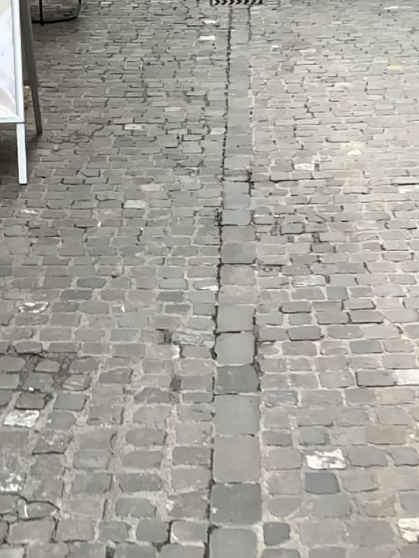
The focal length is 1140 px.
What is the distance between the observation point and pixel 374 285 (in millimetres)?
3792

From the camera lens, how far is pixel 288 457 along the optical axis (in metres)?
2.83

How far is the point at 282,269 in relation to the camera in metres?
3.93

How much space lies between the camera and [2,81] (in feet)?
15.8

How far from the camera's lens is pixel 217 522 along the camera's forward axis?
258cm

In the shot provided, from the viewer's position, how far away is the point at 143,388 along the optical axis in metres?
3.18

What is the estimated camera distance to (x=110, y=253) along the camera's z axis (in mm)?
4059

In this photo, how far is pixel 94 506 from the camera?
2646 mm
